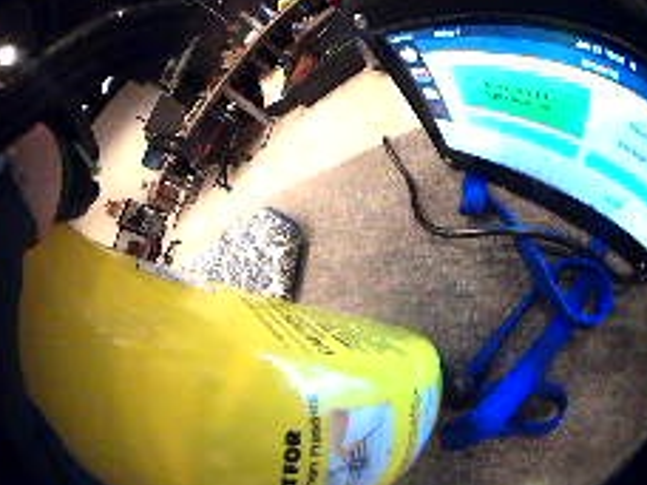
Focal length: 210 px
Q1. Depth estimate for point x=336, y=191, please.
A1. 166 mm

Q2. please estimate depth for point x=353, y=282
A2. 132 mm

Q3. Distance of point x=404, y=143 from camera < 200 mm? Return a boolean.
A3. True

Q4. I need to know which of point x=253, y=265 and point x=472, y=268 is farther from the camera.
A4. Point x=253, y=265

